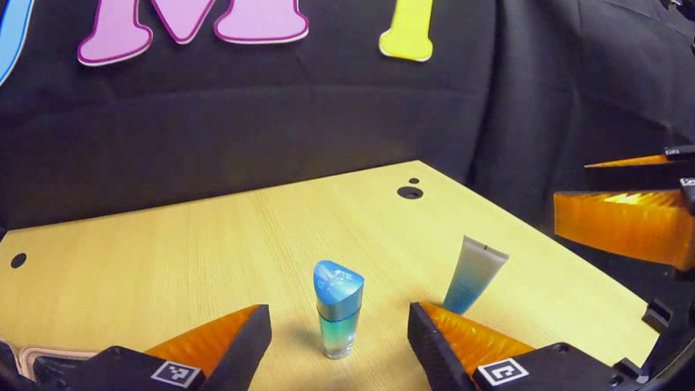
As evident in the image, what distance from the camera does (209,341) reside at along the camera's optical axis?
0.097 meters

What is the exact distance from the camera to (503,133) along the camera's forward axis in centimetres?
69.0

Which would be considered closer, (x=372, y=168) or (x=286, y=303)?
(x=286, y=303)

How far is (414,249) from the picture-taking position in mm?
404

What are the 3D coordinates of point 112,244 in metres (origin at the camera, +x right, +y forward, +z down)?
(-0.392, 0.345, 0.102)

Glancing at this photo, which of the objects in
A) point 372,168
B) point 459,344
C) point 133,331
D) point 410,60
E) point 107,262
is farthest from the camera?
point 372,168

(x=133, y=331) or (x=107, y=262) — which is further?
(x=107, y=262)

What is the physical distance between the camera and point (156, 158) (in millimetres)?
391

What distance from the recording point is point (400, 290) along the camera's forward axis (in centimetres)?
33.0

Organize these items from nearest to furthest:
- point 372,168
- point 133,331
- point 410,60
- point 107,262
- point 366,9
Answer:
point 133,331 < point 107,262 < point 366,9 < point 410,60 < point 372,168

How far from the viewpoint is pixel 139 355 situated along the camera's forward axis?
0.066 metres

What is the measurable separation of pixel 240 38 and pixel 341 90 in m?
0.211

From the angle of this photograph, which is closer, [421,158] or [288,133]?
[288,133]

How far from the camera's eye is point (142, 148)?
1.203ft

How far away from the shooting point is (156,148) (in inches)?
14.96

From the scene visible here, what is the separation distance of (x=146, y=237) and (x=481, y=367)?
0.488 meters

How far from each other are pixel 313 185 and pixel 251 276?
274 millimetres

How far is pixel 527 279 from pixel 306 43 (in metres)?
0.539

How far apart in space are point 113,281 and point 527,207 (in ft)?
3.182

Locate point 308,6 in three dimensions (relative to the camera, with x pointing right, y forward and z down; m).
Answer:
(-0.059, 0.347, -0.338)

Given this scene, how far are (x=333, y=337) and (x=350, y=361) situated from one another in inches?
2.77

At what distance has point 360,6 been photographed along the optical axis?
1.254 feet

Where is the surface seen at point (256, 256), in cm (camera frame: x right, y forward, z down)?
(-12.9, 37.6, 9.9)
